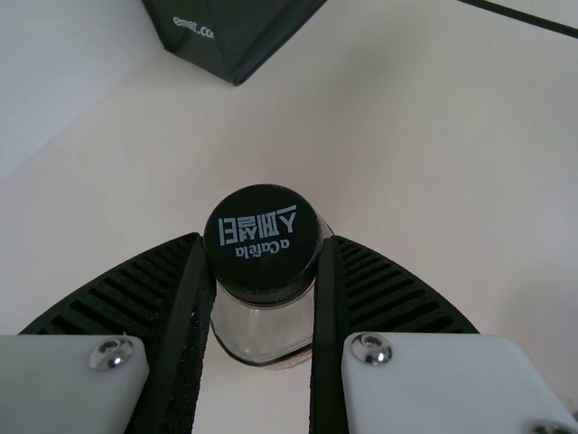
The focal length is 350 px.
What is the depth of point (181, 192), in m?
0.371
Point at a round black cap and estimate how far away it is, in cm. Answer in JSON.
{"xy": [264, 239], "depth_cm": 11.6}
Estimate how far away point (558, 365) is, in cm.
26.9
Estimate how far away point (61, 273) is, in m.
0.343
